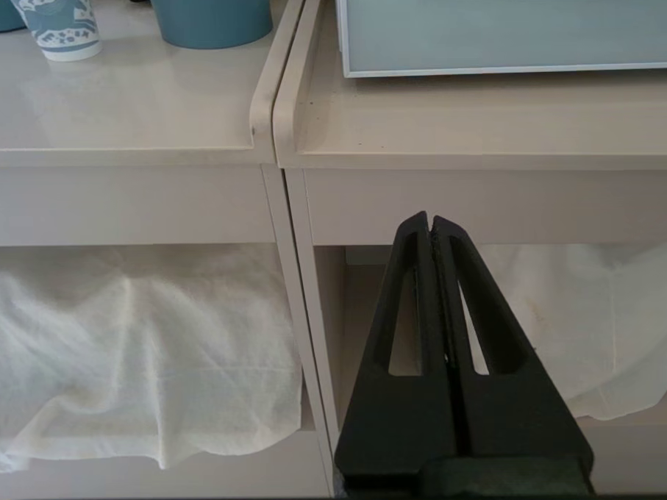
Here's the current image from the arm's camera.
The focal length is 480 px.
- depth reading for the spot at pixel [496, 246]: 56.1 centimetres
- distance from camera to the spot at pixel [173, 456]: 72.1 centimetres
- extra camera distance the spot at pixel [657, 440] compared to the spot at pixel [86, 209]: 28.8 centimetres
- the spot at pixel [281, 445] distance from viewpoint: 73.0 centimetres
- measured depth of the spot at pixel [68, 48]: 48.3 centimetres
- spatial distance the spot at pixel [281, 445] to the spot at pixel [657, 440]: 59.0 centimetres
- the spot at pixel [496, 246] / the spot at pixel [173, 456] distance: 54.6 centimetres
